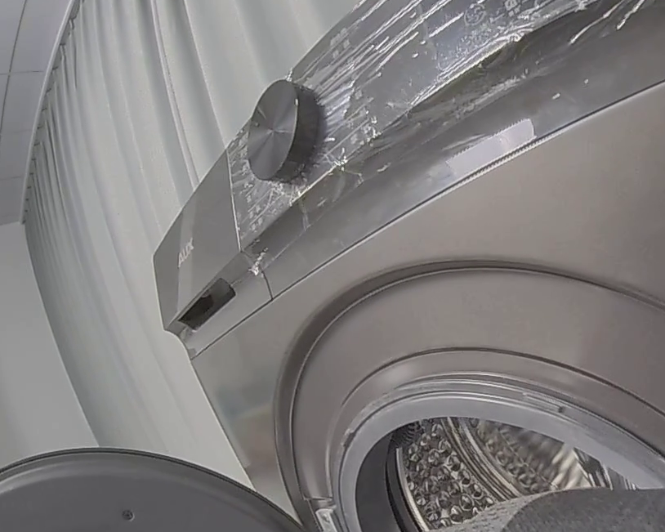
**How long would a straight line from the spot at (x=635, y=432) to the spot at (x=554, y=166) be (centimetres)? Return JSON.**
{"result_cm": 13.1}

**Is the spot at (x=116, y=273) farther from the camera than the spot at (x=270, y=48)? Return JSON.**
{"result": true}

**is the spot at (x=180, y=28) nearer to camera compared to the spot at (x=554, y=166)
Return JSON.**
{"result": false}

**Which one is more in the foreground, the spot at (x=620, y=131) or the spot at (x=515, y=387)? Return JSON.**
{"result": "spot at (x=620, y=131)"}

